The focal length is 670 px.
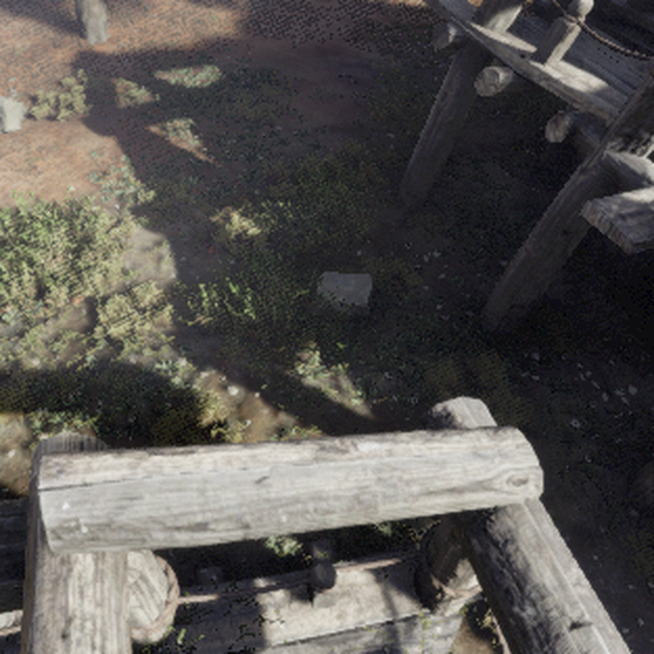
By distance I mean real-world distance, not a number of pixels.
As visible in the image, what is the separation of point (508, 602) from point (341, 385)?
382cm

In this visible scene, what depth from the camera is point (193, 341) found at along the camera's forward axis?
7.70 meters

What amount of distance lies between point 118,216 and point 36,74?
4.25 metres

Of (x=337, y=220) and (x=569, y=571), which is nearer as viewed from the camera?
(x=569, y=571)

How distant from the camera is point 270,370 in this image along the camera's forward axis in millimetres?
7391

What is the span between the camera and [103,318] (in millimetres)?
7582

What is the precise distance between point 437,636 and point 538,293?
356 cm

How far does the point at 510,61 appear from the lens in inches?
268

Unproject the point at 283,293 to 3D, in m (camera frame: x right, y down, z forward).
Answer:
(-0.52, -0.42, 7.54)

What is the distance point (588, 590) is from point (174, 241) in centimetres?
638

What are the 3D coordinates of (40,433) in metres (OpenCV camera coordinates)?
(-2.88, 1.03, 6.69)

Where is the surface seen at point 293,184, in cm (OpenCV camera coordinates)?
(-51, -213, 962)

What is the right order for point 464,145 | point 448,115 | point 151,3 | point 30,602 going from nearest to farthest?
1. point 30,602
2. point 448,115
3. point 464,145
4. point 151,3

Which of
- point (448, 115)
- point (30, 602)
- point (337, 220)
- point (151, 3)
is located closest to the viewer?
point (30, 602)

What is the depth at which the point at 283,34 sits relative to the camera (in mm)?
12687

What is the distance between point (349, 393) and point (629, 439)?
9.42 feet

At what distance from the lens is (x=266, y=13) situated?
43.3 ft

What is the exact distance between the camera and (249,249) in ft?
28.6

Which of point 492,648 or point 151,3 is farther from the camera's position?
point 151,3

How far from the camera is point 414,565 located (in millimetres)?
6071

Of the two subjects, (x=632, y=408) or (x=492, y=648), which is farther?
(x=632, y=408)

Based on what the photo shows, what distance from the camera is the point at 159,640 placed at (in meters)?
5.09

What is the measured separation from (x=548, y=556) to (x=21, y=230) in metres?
6.54
